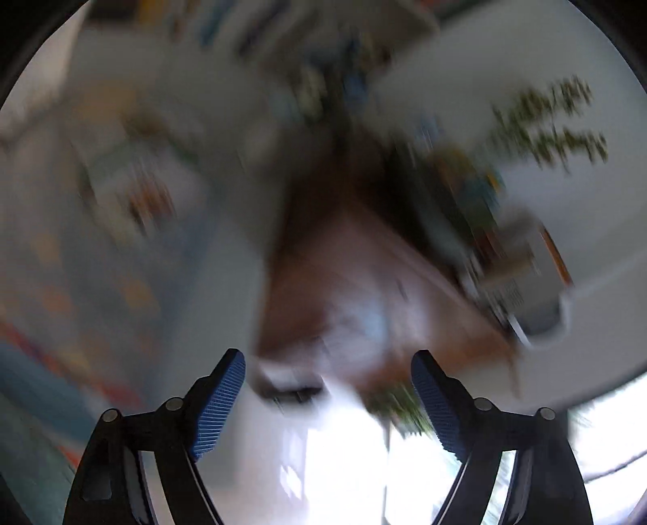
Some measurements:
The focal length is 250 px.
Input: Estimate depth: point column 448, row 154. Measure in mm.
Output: approx. 515 mm
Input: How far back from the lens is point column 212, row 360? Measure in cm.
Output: approx. 37.0 cm
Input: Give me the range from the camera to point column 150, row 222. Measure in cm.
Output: approx. 35.8 cm
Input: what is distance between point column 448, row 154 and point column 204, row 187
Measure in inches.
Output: approx. 23.2 in
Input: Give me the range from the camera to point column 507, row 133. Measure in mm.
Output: approx. 403 mm
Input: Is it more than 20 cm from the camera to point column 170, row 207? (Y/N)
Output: Y
